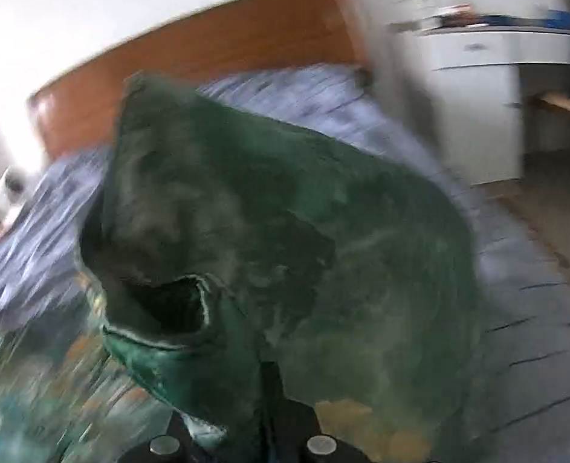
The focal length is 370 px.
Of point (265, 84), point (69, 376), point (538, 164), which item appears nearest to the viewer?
point (69, 376)

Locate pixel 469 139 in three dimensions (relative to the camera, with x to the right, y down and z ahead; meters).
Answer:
(0.819, -0.415, 1.471)

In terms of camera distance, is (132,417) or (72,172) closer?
(132,417)

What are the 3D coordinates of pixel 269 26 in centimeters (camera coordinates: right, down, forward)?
(-4.3, -97.6, 158.9)

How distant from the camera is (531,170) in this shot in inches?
67.70

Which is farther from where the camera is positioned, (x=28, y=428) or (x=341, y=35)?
(x=341, y=35)

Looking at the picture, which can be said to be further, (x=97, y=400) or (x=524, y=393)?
(x=97, y=400)

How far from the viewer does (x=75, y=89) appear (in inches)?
66.22

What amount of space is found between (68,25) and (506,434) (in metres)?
2.338

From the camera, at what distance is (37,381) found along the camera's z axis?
0.367 meters

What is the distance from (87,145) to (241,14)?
1053 mm

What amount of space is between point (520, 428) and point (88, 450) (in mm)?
354

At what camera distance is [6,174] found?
1856mm

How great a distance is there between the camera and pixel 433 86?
141.9 cm

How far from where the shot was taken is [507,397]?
234mm

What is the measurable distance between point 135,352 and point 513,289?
38.0 centimetres

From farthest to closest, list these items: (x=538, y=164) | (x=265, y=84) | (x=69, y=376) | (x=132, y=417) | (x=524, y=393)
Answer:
(x=538, y=164), (x=265, y=84), (x=69, y=376), (x=132, y=417), (x=524, y=393)

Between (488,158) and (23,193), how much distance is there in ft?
8.543

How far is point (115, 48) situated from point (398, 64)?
57.17 inches

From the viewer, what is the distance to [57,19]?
5.172ft

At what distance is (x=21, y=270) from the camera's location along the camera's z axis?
0.780 m

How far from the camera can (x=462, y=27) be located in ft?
4.259

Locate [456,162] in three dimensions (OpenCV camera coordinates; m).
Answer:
(0.765, -0.319, 1.521)
